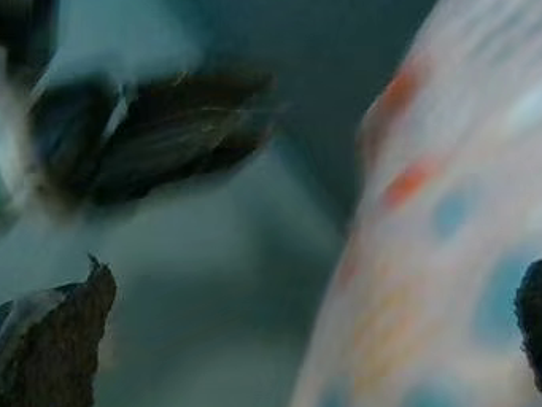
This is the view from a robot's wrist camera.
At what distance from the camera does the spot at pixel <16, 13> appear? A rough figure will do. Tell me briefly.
It's roughly 0.25 m from the lens.

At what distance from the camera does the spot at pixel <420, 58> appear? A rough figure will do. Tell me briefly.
It's roughly 0.28 m from the lens.

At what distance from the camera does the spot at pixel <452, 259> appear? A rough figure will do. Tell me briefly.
It's roughly 0.20 m from the lens.

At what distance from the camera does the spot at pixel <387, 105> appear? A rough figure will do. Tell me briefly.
It's roughly 0.29 m from the lens.

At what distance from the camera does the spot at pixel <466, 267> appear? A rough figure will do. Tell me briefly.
It's roughly 0.19 m from the lens.

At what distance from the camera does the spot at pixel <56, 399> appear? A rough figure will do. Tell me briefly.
It's roughly 0.08 m from the lens.

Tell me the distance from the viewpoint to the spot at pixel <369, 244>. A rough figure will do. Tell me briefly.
Estimated at 0.24 m.

